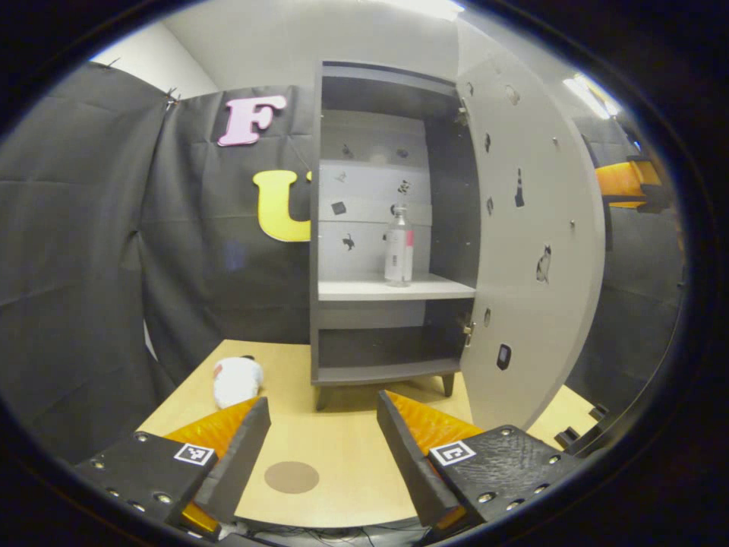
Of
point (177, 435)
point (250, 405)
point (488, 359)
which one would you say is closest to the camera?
point (177, 435)

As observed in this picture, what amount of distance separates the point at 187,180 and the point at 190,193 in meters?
0.04

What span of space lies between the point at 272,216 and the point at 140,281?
0.30 meters

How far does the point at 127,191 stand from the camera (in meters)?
0.26

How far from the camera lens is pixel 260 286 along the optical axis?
1.298 feet

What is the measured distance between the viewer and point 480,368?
0.20 m

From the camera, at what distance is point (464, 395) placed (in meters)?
0.28

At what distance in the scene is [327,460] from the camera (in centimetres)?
16.5

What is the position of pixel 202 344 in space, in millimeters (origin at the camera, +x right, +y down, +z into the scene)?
(-317, 163, 385)

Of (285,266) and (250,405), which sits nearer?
(250,405)

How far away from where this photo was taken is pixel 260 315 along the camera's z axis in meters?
0.41

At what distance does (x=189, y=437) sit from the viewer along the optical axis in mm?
60

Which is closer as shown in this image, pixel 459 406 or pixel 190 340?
pixel 459 406

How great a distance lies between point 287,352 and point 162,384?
0.34 metres

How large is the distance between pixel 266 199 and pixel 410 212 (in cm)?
24.2

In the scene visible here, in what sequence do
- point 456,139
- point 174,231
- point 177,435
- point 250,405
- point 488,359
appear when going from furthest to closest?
point 174,231 > point 456,139 > point 488,359 > point 250,405 > point 177,435

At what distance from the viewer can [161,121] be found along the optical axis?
29.4cm

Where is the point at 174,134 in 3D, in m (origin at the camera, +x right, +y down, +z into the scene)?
(-0.388, -0.352, 0.316)

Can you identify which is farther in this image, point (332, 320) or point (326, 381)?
point (332, 320)

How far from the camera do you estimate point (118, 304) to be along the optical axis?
25.7 cm

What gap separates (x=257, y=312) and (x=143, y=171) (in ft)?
1.37

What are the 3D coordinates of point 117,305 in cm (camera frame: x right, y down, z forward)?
(-42.5, 6.2, 25.3)
